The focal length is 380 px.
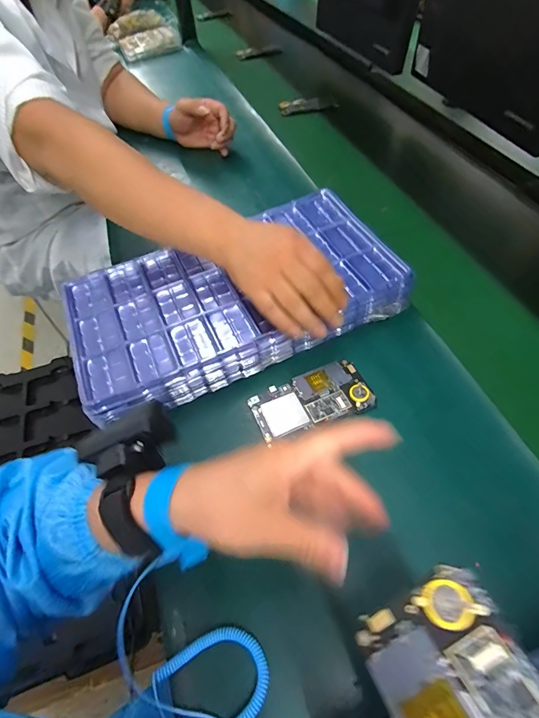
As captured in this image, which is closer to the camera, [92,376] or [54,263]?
[92,376]

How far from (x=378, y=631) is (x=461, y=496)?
22.3cm

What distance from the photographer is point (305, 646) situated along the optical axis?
0.955ft

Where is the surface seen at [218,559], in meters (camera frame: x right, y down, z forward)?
(-0.045, 0.177, 0.335)

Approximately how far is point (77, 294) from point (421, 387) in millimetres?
435

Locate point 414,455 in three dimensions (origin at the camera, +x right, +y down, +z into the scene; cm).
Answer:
(15.8, 10.5, 41.4)

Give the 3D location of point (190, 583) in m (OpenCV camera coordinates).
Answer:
(-0.068, 0.194, 0.329)

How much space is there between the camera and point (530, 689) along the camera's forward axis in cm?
15.7

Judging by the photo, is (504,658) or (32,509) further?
(32,509)

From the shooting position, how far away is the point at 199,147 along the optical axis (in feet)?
2.50

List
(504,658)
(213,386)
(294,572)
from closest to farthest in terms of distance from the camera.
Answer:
(504,658) → (294,572) → (213,386)

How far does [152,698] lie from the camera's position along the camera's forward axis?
0.27m

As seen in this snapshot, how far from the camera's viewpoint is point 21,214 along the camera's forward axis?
2.526 feet

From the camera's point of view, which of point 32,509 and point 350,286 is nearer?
point 32,509

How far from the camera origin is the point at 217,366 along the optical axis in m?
0.40

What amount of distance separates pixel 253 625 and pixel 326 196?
0.51 metres

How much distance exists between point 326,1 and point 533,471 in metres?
1.13

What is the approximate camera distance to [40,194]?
0.76m

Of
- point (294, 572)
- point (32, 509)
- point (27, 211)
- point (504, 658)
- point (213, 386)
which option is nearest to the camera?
point (504, 658)

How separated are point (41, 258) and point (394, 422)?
792 millimetres

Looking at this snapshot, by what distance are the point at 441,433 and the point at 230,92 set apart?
862 mm

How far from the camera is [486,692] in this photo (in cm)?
16.1

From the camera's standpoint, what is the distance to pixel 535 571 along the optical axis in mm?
302
